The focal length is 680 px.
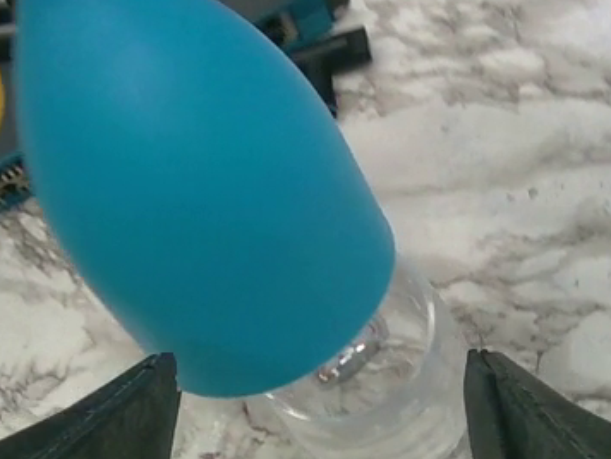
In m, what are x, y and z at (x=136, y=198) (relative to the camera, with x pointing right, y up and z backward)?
(-0.037, 0.007, -0.151)

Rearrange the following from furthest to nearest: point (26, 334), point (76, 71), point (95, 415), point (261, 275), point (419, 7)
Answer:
point (419, 7)
point (26, 334)
point (261, 275)
point (76, 71)
point (95, 415)

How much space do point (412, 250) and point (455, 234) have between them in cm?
2.7

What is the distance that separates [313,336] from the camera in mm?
183

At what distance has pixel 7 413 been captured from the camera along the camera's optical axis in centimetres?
44.0

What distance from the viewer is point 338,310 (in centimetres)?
18.4

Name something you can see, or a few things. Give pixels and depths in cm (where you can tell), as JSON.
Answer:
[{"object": "clear wine glass", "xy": [371, 382]}, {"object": "blue bowl", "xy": [193, 157], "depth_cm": 15.0}]

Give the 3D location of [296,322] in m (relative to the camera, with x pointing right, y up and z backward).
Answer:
(-0.002, -0.025, -0.179)

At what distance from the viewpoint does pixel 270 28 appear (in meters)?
0.497

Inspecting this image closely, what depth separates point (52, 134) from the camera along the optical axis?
14.9 centimetres

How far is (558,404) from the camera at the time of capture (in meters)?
0.106

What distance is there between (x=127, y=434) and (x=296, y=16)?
424mm

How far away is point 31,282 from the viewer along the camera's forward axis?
1.605ft

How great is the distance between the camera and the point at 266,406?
1.261 ft

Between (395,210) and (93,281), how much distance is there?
0.275 metres

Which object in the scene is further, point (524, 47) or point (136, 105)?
point (524, 47)

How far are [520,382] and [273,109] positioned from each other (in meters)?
0.084

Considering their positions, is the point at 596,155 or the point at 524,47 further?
the point at 524,47
